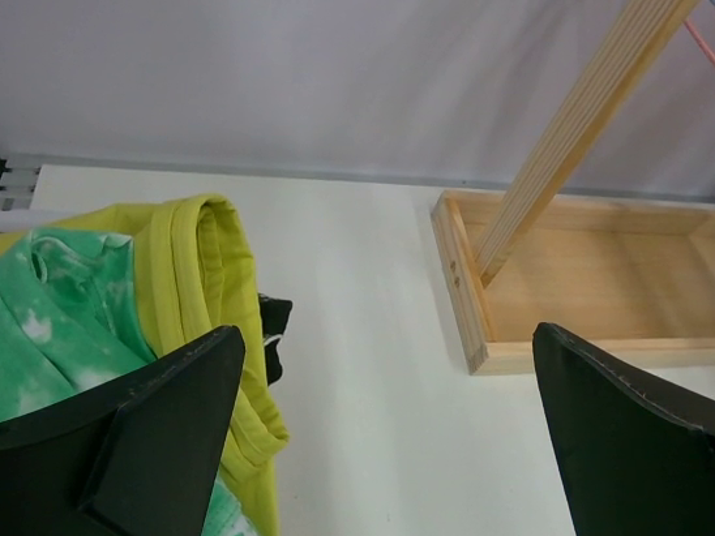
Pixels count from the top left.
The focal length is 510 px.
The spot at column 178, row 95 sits 59 cm from the camera.
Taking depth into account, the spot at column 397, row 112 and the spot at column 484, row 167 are 18 cm apart.
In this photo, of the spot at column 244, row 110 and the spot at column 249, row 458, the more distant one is the spot at column 244, row 110.
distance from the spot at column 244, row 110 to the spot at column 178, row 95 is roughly 8 cm
